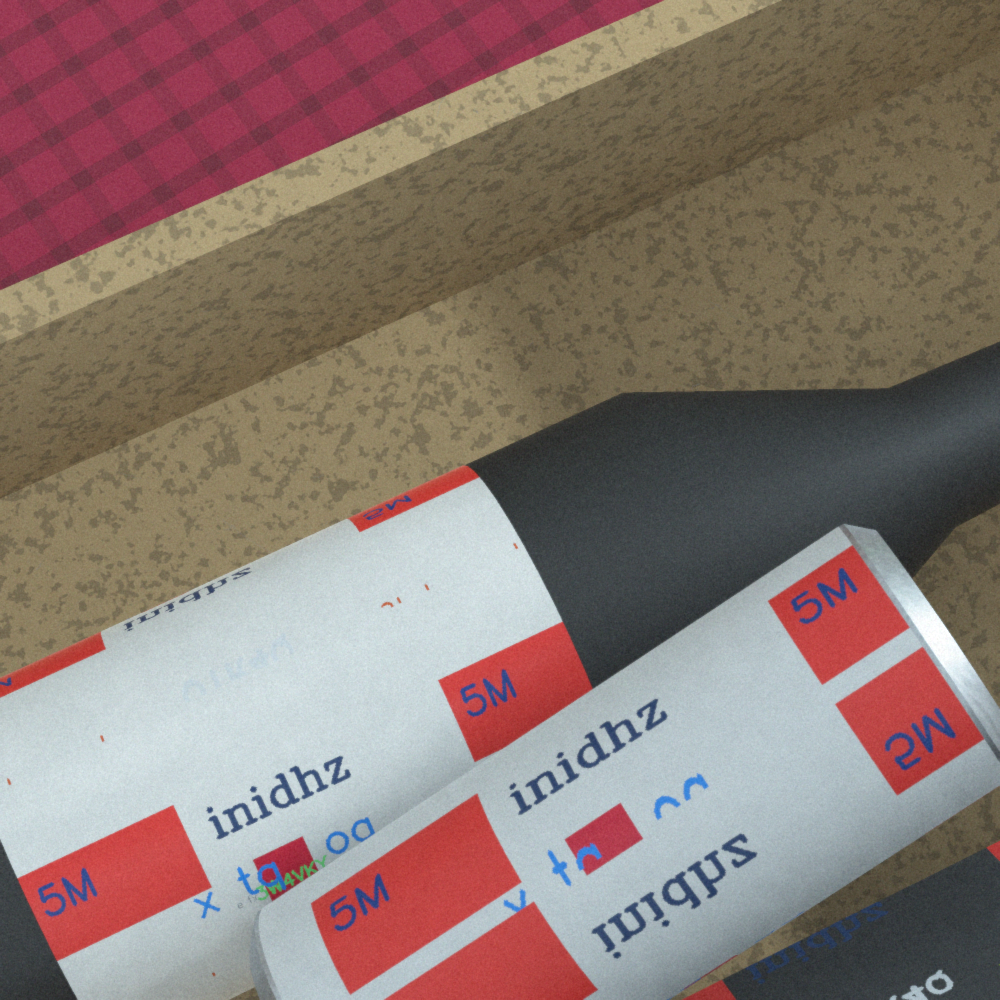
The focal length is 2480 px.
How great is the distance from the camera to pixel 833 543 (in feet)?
1.409

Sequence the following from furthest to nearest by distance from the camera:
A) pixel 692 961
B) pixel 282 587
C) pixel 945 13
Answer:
pixel 945 13 > pixel 282 587 > pixel 692 961

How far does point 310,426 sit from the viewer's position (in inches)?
21.96

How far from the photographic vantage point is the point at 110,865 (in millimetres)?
451

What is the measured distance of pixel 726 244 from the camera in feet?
1.874

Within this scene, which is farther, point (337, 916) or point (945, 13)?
point (945, 13)

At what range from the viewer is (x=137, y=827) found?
0.452m

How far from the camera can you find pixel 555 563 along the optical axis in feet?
1.531

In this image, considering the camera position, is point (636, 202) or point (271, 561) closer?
point (271, 561)

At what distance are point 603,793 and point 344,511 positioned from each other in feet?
0.490

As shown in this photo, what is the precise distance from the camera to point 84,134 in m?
0.586

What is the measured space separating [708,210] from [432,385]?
0.077 m

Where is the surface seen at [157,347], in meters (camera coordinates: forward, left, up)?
(0.521, 0.072, 0.032)

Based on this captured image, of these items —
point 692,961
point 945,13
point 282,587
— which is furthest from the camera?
point 945,13

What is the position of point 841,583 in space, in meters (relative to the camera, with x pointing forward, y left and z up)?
(0.420, -0.058, -0.014)

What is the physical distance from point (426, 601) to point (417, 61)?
17.7 cm

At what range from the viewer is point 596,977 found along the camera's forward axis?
42.1 centimetres

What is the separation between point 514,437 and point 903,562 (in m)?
0.102

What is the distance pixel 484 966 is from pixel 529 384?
6.95 inches

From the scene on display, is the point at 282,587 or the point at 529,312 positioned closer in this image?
the point at 282,587

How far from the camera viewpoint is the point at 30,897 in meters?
0.449

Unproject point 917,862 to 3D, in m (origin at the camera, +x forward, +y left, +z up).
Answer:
(0.524, -0.088, -0.076)

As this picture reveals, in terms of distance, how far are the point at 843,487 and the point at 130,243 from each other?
0.489 ft
